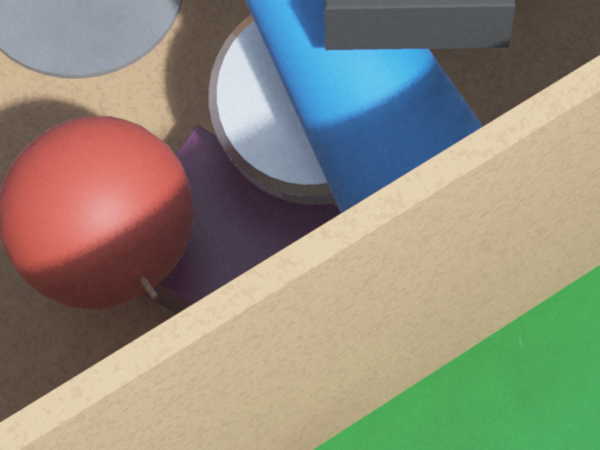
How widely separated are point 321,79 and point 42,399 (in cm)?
19.7

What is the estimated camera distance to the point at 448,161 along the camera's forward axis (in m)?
0.554

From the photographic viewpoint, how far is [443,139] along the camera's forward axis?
2.155 feet

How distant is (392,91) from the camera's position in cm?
65.9

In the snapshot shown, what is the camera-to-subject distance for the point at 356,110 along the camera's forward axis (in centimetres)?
66.0

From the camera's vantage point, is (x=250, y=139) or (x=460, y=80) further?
(x=460, y=80)

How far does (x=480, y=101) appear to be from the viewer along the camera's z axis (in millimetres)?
804

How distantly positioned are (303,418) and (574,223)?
0.429 ft

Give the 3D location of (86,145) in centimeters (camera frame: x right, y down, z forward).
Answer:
(-8.2, -3.1, 67.7)

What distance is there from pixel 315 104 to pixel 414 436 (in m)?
0.162

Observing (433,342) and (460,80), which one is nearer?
(433,342)

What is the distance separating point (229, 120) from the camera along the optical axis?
0.725m

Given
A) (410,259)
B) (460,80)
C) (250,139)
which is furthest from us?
(460,80)

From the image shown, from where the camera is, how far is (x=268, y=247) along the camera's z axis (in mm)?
745

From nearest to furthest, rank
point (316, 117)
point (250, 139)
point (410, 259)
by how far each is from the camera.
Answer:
point (410, 259)
point (316, 117)
point (250, 139)

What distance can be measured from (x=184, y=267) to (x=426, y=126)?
0.455 feet

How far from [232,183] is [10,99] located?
0.395 ft

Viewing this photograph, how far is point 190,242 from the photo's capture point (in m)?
0.745

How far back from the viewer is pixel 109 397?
52.7 cm

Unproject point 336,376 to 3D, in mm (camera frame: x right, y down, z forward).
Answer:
(14, 58, 667)

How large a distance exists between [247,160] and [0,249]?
0.129m

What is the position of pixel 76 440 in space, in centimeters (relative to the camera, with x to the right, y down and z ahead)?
(-6.9, 6.7, 54.3)
